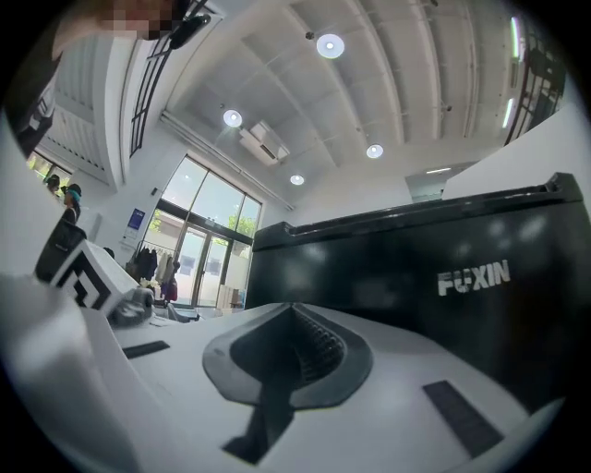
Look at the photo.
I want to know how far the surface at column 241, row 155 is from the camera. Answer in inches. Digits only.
184.6
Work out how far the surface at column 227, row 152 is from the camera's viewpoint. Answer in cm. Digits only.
421.2
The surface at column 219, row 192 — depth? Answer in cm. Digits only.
459.8
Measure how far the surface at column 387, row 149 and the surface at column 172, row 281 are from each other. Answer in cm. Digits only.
831.7
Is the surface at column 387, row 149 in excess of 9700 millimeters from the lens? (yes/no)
no
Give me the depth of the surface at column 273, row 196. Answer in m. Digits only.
5.994
